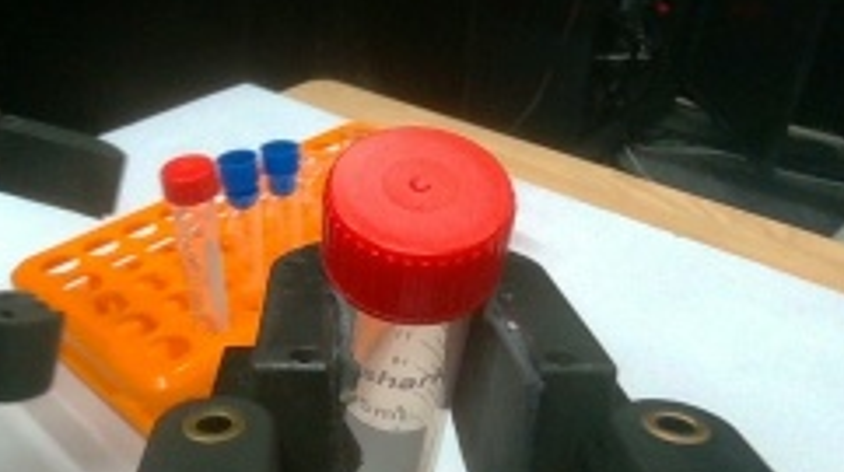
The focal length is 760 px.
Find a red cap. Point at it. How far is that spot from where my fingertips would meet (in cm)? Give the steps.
Where the fingertips would meet: at (384, 326), depth ≈ 11.2 cm
Red cap: at (422, 201), depth ≈ 6.7 cm
Forward = object depth − fingertip depth = 6.7 − 11.2 = -4.5 cm
Right of the fingertips ≈ 0.0 cm
Down from the fingertips ≈ -1.4 cm
Straight-line distance = √(forward² + right² + down²) = √((-4.5)² + 0.0² + (-1.4)²) = 4.7 cm
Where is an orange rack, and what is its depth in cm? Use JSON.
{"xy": [141, 351], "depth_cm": 30.5}
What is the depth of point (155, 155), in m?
0.568
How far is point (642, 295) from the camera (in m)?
0.409
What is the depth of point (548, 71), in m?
1.568
